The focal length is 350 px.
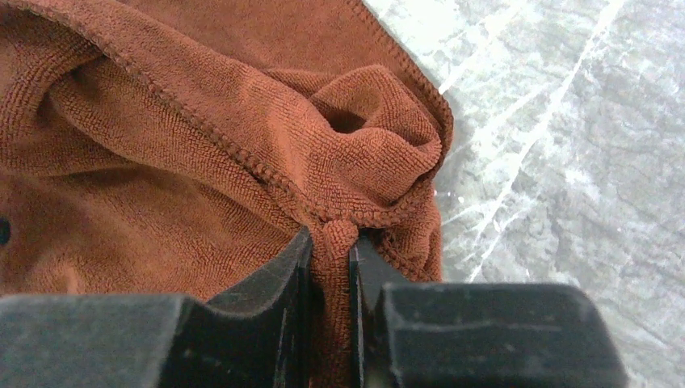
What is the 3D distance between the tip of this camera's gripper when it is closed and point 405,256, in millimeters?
33

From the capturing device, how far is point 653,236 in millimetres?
163

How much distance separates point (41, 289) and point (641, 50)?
31.8 cm

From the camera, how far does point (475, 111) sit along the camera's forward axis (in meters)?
0.174

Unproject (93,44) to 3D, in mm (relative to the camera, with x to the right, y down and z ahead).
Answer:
(-106, -61, 143)

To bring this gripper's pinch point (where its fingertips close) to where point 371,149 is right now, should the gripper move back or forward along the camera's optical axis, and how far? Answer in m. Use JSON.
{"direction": "back", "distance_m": 0.023}

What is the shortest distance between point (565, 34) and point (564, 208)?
0.088m

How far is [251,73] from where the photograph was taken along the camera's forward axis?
14.7 centimetres

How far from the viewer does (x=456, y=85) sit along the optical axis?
17.6 centimetres

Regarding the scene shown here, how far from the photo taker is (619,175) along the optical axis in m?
0.167

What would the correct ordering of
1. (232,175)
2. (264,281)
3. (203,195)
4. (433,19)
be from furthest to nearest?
(433,19) → (203,195) → (232,175) → (264,281)

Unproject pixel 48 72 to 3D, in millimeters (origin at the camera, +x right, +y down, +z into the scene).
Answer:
(-123, -49, 142)

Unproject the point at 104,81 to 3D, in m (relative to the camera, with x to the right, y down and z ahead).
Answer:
(-0.103, -0.047, 0.146)

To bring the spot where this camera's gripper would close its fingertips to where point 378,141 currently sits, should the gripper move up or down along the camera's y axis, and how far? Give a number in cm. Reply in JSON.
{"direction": "up", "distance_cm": 3.7}

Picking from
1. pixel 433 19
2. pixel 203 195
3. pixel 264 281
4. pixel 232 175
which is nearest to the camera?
pixel 264 281

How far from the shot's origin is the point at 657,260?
0.162 metres

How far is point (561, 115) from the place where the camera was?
0.562 feet

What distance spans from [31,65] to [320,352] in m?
0.161

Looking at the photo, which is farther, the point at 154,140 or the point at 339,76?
the point at 339,76

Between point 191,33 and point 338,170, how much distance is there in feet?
0.401

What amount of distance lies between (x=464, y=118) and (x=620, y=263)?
0.327ft

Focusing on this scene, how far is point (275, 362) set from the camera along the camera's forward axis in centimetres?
6.4

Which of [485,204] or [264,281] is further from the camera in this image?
[485,204]

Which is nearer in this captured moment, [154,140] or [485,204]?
[154,140]

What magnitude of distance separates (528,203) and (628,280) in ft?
0.186

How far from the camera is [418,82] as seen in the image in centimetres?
17.0

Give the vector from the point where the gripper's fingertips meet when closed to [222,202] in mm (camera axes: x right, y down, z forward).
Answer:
(-50, -14, 7)
